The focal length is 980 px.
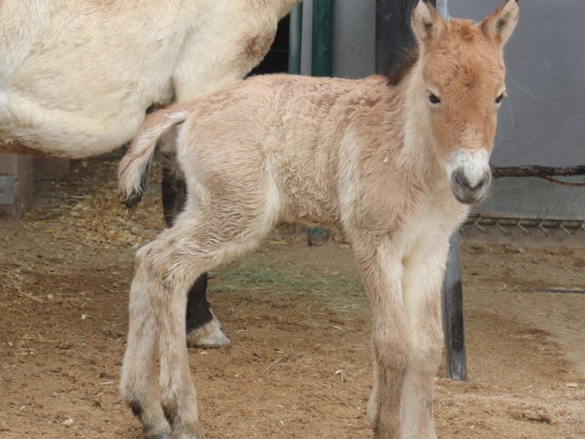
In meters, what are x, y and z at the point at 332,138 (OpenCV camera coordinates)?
(0.16, -0.33, 4.03)

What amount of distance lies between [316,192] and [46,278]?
10.1ft

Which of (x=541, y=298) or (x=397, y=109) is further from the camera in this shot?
(x=541, y=298)

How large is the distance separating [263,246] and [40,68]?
3238mm

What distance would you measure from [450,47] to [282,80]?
914mm

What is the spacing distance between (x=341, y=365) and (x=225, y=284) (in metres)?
1.76

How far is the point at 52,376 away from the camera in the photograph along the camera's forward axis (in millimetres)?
4794

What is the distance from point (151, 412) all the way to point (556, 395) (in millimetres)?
1904

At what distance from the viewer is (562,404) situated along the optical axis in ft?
14.7

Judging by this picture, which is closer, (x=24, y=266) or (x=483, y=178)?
(x=483, y=178)

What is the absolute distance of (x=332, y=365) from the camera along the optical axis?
499cm

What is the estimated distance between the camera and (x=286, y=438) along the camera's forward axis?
407 cm

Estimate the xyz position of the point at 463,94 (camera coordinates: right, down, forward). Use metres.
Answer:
(0.60, -0.44, 3.45)

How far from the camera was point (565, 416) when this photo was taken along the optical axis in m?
4.33

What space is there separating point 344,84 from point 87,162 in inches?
218

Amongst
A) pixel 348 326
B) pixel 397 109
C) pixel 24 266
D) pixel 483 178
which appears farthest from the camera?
pixel 24 266

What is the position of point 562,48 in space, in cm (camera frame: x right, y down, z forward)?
(142, -90, 513)

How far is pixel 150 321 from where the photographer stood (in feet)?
13.4

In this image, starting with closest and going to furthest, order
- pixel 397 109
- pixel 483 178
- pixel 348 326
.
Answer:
1. pixel 483 178
2. pixel 397 109
3. pixel 348 326

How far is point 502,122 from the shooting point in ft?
17.1

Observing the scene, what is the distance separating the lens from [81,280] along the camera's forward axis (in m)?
6.56

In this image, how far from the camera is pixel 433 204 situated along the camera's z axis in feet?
12.5
